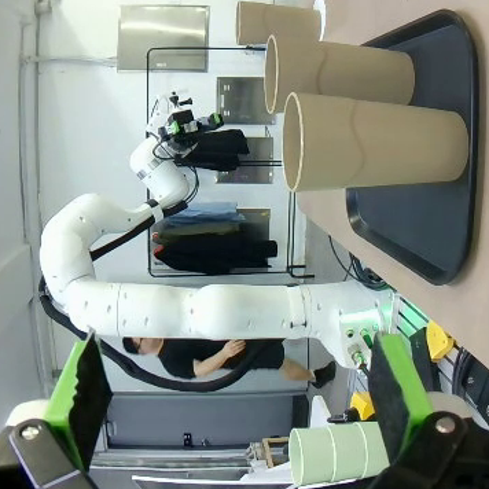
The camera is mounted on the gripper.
I'm curious how wide the cup located at (341, 142) is.
Answer: 7 cm
